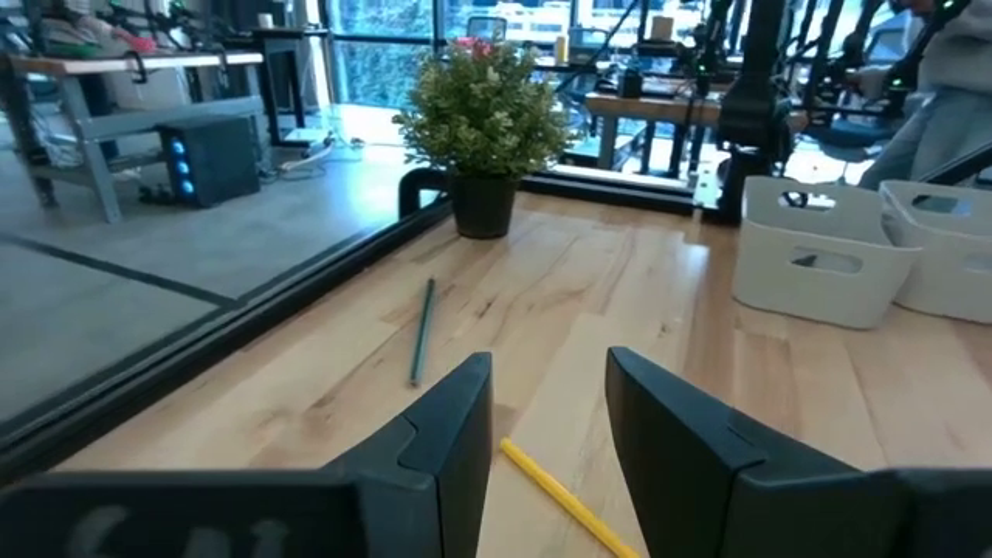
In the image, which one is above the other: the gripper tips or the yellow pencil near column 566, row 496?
The gripper tips appear above the yellow pencil near column 566, row 496 in the image.
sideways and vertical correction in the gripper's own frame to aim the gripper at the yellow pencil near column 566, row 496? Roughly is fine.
Go 1 in right and 6 in down.
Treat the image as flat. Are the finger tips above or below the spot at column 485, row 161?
In the image, the finger tips are below the spot at column 485, row 161.
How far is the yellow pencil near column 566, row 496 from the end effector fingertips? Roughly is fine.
It's 8 in.
